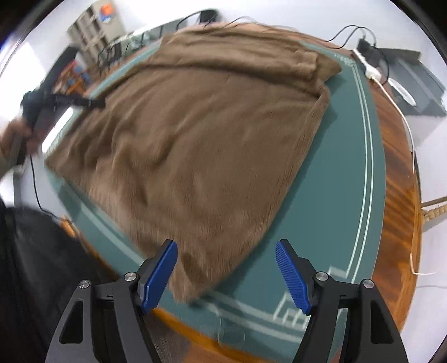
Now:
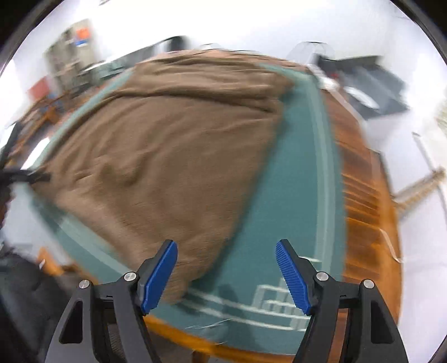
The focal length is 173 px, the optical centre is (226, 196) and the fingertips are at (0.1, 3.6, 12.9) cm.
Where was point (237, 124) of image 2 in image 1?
[277, 107]
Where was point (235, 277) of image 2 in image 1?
[260, 284]
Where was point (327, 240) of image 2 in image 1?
[362, 255]
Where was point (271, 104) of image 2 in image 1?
[318, 88]
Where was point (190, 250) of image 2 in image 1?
[213, 249]
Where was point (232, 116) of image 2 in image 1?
[271, 96]
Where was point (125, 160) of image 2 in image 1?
[150, 139]
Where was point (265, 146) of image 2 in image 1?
[308, 136]
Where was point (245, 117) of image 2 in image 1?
[286, 100]
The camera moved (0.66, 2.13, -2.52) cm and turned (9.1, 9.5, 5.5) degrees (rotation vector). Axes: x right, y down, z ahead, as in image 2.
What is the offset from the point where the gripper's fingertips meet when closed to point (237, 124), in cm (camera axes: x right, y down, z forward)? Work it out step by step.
Match in image 1: (277, 107)
Lens distortion: too large to triangulate
Depth by eye: about 26.3 cm
Right of the camera: about 1.7 cm
Down from the camera: about -11.7 cm
From the fingertips = (right, down, depth) - fingertips = (1.7, -11.7, 26.3) - (0.1, 3.6, 12.9) = (1.6, -15.3, 13.4) cm
Would the fingertips close on that exact spot? no
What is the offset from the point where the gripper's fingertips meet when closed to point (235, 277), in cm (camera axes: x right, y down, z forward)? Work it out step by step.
Match in image 1: (260, 284)
Lens distortion: large, but it has little effect on this depth
With the camera's turn undone = (260, 284) rotated by (-9.1, -9.5, -5.5) degrees = (243, 317)
Parallax in y = 317 - 277 = 40 px
Pixels from centre = 317 - 196 = 121 px
Depth = (focal length * move down - pixels from centre * move ahead) / parallax = (173 * 2.13 - 121 * (-2.52)) / 40 = (368.49 - (-304.92)) / 40 = 673.41 / 40 = 16.8 cm
Right of the camera: about 1.0 cm
Down from the camera: about 8.6 cm
From the fingertips = (right, down, depth) - fingertips = (1.0, 8.6, 16.8) - (0.1, 3.6, 12.9) = (0.9, 5.0, 3.9) cm
Would the fingertips close on that exact spot? no
